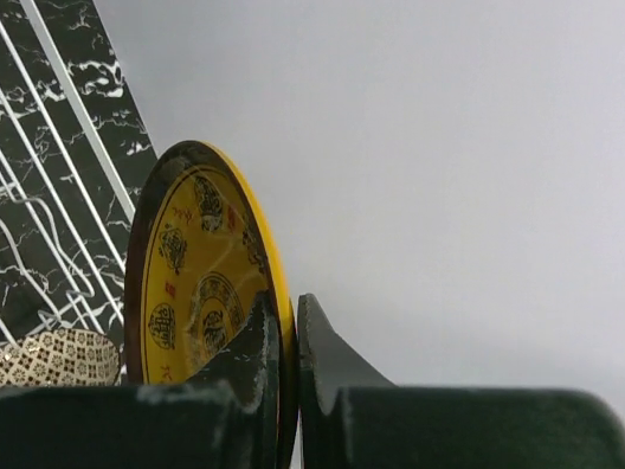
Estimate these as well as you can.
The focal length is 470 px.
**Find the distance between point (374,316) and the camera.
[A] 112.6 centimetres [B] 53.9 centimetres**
B

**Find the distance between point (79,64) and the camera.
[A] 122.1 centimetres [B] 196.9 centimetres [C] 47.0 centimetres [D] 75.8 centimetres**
C

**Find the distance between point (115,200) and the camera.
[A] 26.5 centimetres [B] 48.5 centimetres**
B

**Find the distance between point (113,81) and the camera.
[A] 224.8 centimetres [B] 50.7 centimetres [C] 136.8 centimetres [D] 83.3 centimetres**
B

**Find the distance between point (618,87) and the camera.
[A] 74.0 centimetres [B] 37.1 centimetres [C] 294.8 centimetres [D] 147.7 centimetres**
B

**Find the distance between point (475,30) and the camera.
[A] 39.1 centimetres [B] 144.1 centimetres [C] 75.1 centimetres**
A

